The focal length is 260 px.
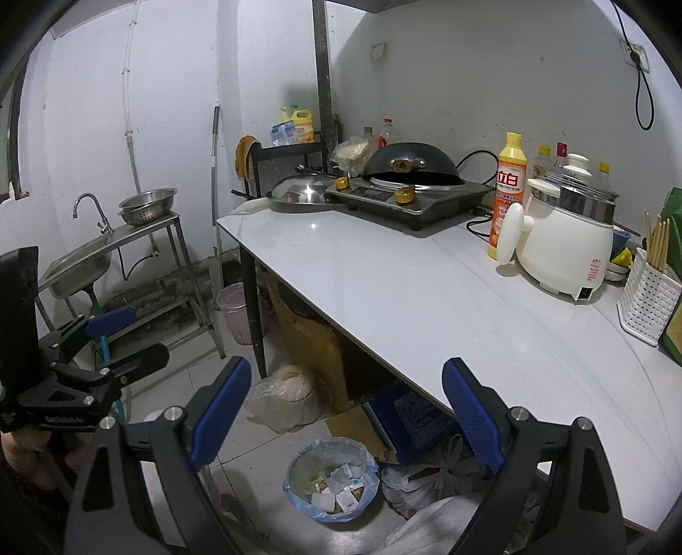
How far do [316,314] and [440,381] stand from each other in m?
0.460

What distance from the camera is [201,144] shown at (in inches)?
48.75

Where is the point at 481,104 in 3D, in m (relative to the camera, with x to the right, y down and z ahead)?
(0.433, -0.576, 0.603)

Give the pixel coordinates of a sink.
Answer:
(81,265)

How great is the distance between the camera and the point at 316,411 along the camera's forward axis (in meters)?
0.886

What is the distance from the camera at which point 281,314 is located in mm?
924

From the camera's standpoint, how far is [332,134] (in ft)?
3.684

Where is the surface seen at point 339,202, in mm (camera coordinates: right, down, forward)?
(-16, -241, 738)

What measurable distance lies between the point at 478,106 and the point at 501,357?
791mm

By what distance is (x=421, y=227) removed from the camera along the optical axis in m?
0.566

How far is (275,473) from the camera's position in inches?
28.32

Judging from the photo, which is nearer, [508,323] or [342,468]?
[508,323]

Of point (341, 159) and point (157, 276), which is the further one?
point (157, 276)

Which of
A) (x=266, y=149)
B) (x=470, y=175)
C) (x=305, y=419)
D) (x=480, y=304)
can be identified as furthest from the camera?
(x=266, y=149)

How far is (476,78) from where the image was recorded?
1.840ft

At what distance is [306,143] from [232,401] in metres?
1.203

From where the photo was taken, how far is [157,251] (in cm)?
129.9

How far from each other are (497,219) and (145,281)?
1817mm
